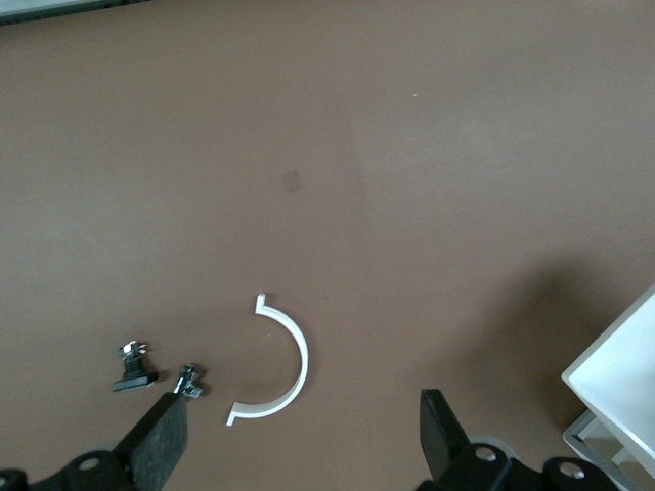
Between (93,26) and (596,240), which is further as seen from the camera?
(596,240)

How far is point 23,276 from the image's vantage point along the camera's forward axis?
0.555 meters

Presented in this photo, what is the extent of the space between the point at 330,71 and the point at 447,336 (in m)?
0.421

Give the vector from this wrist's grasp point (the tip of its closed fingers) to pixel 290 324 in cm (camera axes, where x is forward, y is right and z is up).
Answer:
(40.2, -4.7, -4.5)

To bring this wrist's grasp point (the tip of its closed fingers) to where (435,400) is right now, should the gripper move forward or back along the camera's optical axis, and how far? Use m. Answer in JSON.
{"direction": "back", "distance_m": 0.028}

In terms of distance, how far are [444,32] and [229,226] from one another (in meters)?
0.413

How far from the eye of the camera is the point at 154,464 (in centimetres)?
12.3

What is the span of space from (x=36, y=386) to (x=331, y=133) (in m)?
0.558

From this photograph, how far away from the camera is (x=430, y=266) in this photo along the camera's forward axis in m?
0.584

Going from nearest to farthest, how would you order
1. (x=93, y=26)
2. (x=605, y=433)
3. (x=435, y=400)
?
(x=435, y=400)
(x=93, y=26)
(x=605, y=433)

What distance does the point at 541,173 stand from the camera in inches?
22.92

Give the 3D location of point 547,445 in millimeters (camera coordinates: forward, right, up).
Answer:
(612, 337, -305)

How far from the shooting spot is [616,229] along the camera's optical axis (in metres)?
0.593

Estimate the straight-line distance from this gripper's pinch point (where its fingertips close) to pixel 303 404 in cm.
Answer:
45.7

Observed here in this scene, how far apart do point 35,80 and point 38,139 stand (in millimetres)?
80

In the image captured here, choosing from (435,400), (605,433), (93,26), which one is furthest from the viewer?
(605,433)

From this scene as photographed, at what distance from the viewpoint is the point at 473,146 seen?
575mm

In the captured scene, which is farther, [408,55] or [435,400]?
[408,55]

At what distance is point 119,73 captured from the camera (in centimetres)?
54.2

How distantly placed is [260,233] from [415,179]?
0.774 ft

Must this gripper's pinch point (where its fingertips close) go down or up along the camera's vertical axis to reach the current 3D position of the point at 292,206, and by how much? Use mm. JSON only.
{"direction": "up", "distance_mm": 125}

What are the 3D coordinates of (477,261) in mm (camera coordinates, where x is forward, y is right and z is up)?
(587, 217, -17)

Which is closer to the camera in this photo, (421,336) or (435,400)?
(435,400)

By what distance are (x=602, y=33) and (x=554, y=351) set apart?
474mm

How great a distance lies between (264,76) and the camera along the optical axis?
55.2cm

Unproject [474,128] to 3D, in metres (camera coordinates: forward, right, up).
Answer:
(0.573, 0.208, 0.176)

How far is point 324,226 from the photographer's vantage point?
1.876ft
